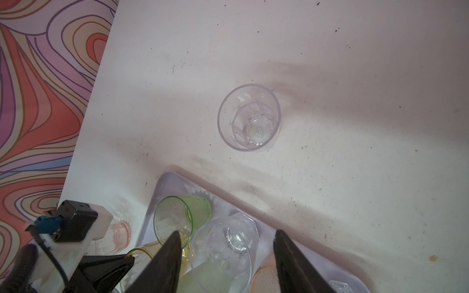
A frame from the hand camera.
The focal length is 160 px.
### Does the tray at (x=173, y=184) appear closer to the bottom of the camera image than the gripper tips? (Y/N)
N.

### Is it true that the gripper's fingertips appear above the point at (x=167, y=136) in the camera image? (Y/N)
N.

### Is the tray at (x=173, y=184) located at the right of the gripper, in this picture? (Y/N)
N.

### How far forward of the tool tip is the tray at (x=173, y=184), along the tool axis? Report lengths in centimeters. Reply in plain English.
The axial distance from the jaws to the tray at (x=173, y=184) is 21.5 centimeters.

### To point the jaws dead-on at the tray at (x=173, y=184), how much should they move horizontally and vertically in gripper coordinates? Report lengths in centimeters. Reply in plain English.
The in-plane displacement from the gripper axis to the tray at (x=173, y=184) amounts to 11.6 centimeters left and 13.6 centimeters down.

